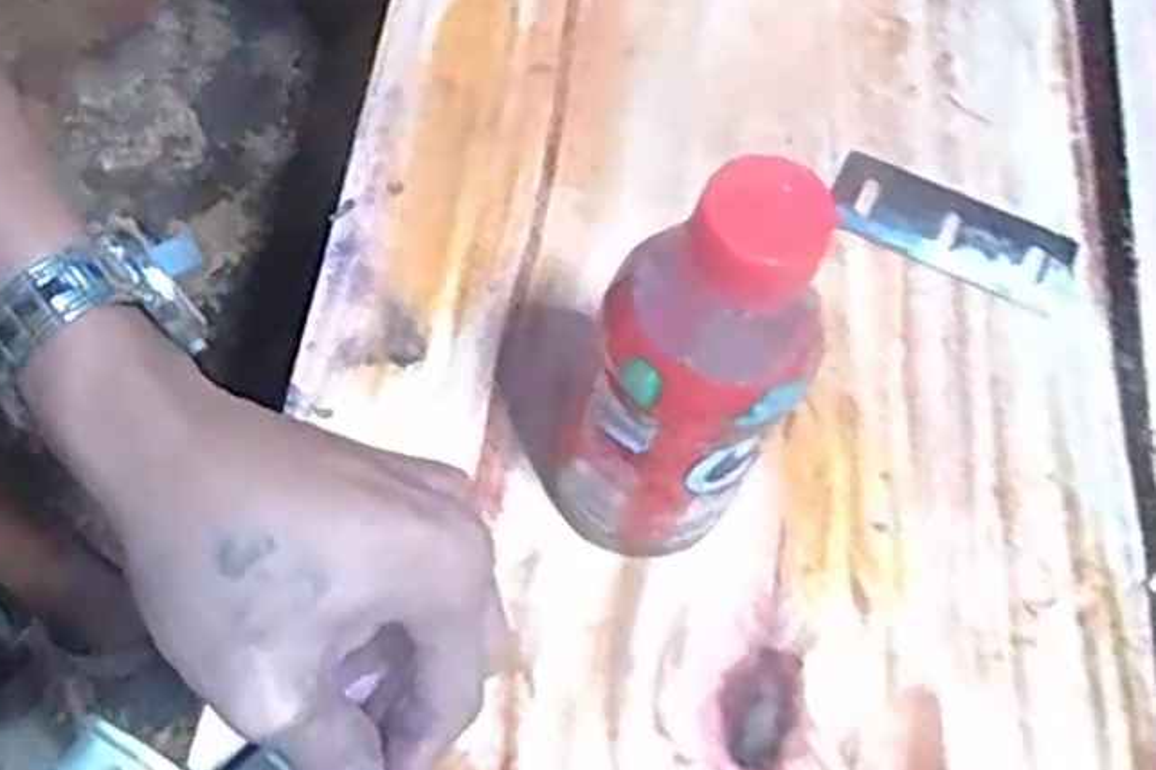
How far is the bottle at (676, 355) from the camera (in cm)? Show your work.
Endpoints: (760, 156), (645, 557)
Real span ≈ 11.5 cm
Span in the image = √((760 - 645)² + (557 - 156)²) = 417 px
Focal length ≈ 1210 px
Depth = focal length × real span / span in the image = 1210 × 11.5 / 417 = 33.4 cm
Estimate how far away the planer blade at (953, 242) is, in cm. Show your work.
Endpoints: (832, 184), (1074, 284)
Real span ≈ 9.9 cm
Span in the image = √((1074 - 832)² + (284 - 184)²) = 262 px
Depth = focal length × real span / span in the image = 1210 × 9.9 / 262 = 45.7 cm
